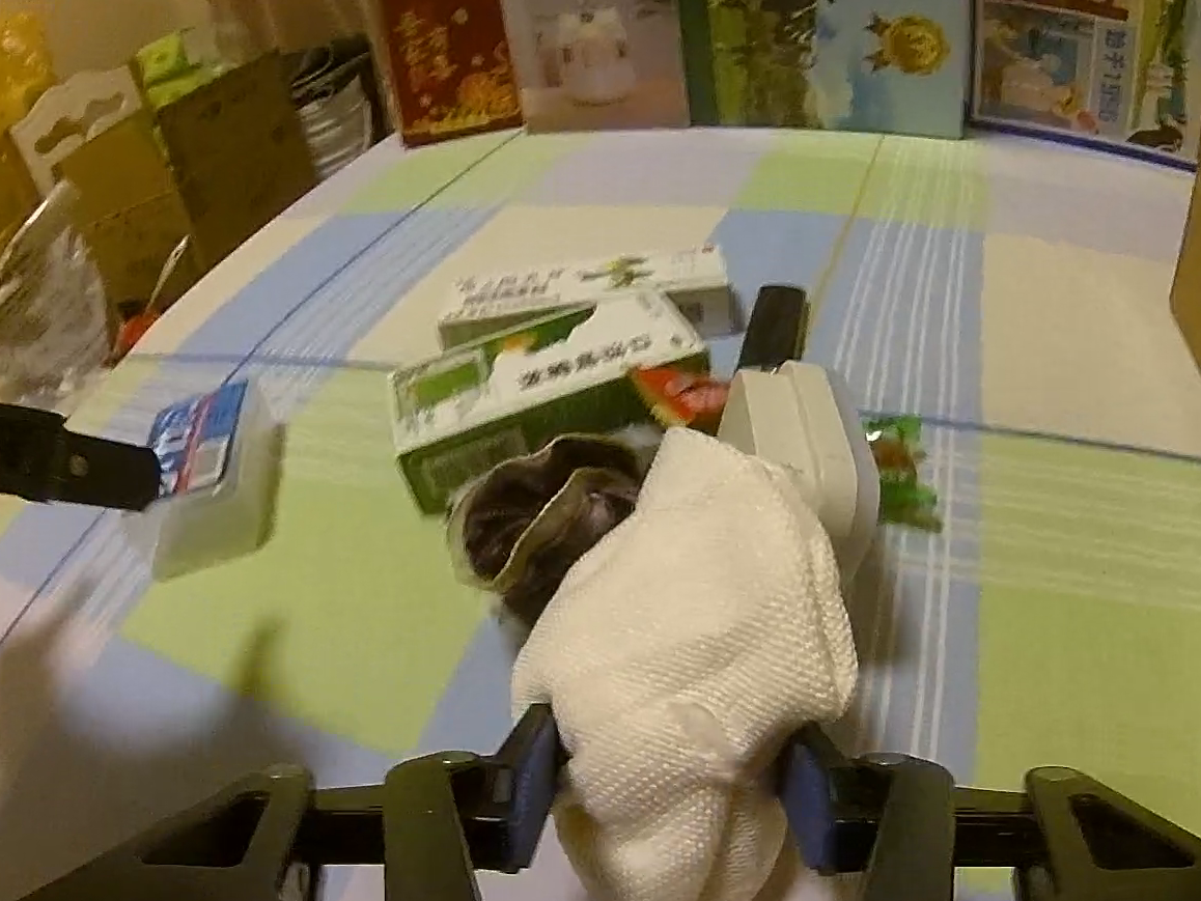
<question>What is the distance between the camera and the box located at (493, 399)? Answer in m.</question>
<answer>0.263</answer>
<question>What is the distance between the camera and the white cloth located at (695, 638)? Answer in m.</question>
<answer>0.127</answer>
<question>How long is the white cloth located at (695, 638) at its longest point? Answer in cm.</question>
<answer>8.3</answer>
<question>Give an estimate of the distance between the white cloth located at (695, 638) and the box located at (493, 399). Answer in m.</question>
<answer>0.163</answer>
